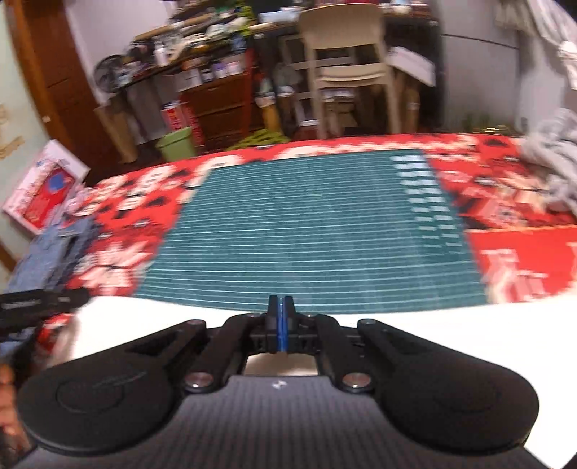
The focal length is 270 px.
How far is it from the green cutting mat @ x=307, y=224 over to the point at x=214, y=11? About 1.94 m.
Work out how far the green cutting mat @ x=307, y=224 is from the camera's viewpoint. About 0.24 m.
The point at x=448, y=119 from the point at x=283, y=62, distance? About 1.08 m.
How far is the point at x=283, y=62 from where the picture was taken? About 1.49 m.
Depth of the point at x=263, y=171 from the viewer? About 0.34 m.
More than 1.1 m between the camera and the point at x=316, y=133? Yes.
Work out how far the point at x=448, y=119 is from the camera's viewpoint. About 1.15 m.
